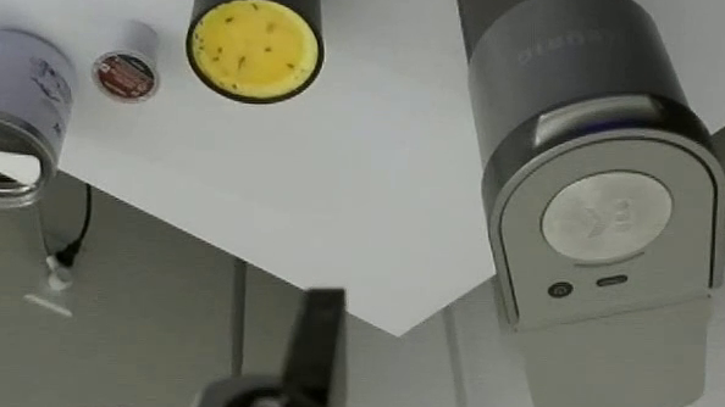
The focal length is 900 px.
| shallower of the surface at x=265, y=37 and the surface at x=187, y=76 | surface at x=265, y=37 |
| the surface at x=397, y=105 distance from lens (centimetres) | 77.7 |
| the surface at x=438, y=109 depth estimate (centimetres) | 78.0 |
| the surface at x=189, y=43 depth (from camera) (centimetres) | 59.9 |
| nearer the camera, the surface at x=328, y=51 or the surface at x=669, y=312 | surface at x=669, y=312 |
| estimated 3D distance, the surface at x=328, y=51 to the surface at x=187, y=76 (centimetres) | 11.8 |
